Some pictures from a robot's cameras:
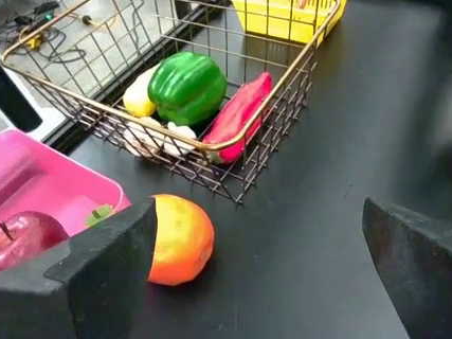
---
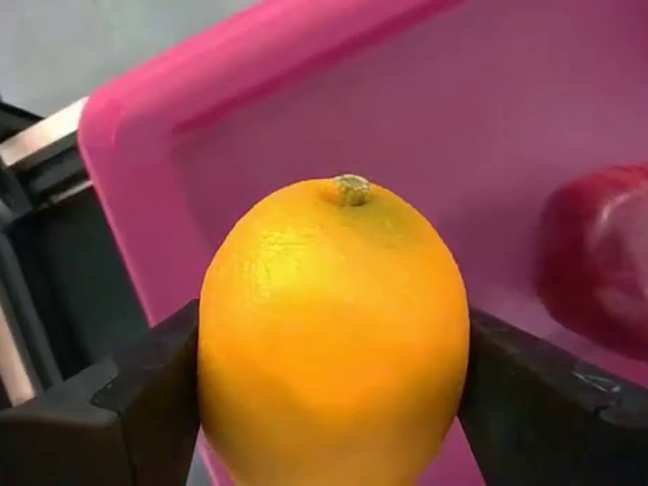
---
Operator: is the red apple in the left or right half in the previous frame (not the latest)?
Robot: Left
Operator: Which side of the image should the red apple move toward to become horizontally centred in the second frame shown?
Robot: Left
